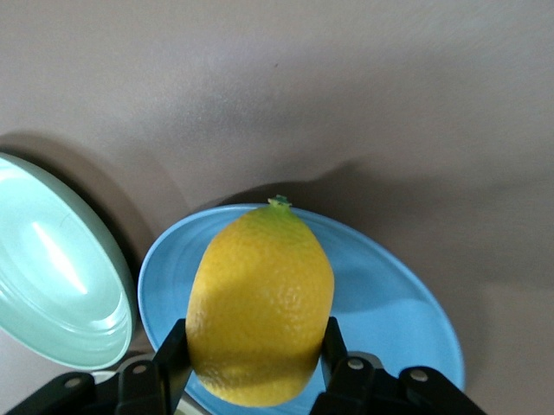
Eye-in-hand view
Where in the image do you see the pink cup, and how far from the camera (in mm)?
No pink cup in view, so I can't say.
How far is point (340, 272) beyond point (77, 380) as seen from the camera? Reply in plain English.
The range offset of point (340, 272) beyond point (77, 380) is 85 mm.
Point to the lemon, then give the depth in mm.
(260, 303), 119 mm
i need the depth for point (368, 60)
Reply in plain English.
The estimated depth of point (368, 60) from the camera is 151 mm.
Give the pixel coordinates of the blue plate.
(389, 319)
